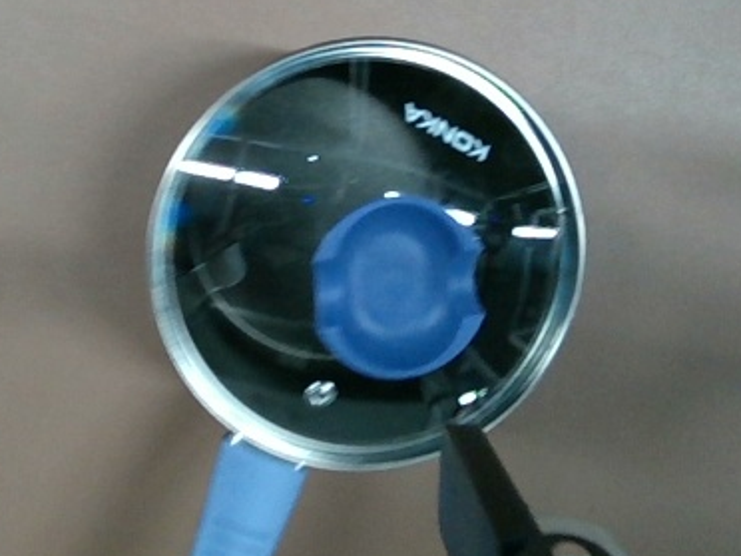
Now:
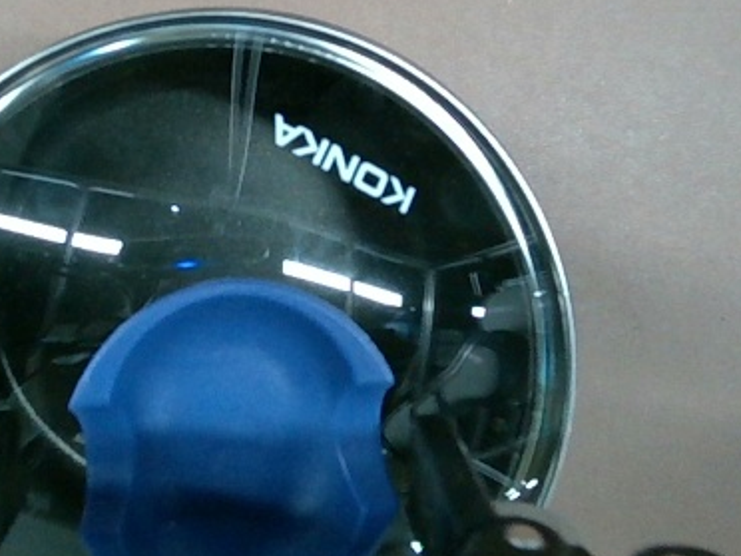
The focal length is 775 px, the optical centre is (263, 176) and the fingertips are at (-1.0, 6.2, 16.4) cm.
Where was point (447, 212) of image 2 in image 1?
[506, 162]
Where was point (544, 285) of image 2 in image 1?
[565, 207]
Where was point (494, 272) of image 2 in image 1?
[532, 203]
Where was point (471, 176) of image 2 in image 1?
[523, 140]
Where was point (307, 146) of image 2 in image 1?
[425, 122]
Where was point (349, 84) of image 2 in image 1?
[450, 85]
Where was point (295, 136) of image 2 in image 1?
[418, 116]
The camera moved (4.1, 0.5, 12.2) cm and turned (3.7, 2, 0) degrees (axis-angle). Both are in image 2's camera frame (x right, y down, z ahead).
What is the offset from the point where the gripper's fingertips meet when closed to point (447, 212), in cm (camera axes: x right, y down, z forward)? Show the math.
In image 1: (506, 162)
Lens distortion: small
Without the rotation = (506, 162) rotated by (-3.7, -2, 0) degrees = (477, 212)
Shift in x = 477 - 447 = 30 px
Pixels from centre = 477 - 263 = 214 px
Depth = (focal length * move right - pixels from centre * move ahead) / shift = (775 * 4.1 - 214 * 12.2) / 30 = (3177.5 - 2610.8) / 30 = 566.7 / 30 = 18.9 cm
Right of the camera = (x - centre x) * depth / focal length = (447 - 263) * 18.9 / 775 = 4.5 cm
Down from the camera = (y - centre y) * depth / focal length = (212 - 176) * 18.9 / 775 = 0.9 cm
From the fingertips = (right, down, depth) - fingertips = (4.5, 0.9, 18.9) - (-1.0, 6.2, 16.4) = (5.5, -5.3, 2.5) cm
Would the fingertips close on that exact spot? no
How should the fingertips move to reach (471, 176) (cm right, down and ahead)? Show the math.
In image 1: (523, 140)
Lens distortion: small, but the parallax is too slight for a reliable depth
Depth by eye: about 18.0 cm
Right of the camera = (x - centre x) * depth / focal length = (471 - 263) * 18.0 / 775 = 4.8 cm
Down from the camera = (y - centre y) * depth / focal length = (176 - 176) * 18.0 / 775 = 0.0 cm
From the fingertips = (right, down, depth) - fingertips = (4.8, 0.0, 18.0) - (-1.0, 6.2, 16.4) = (5.8, -6.2, 1.6) cm
Would the fingertips close on that exact spot? no
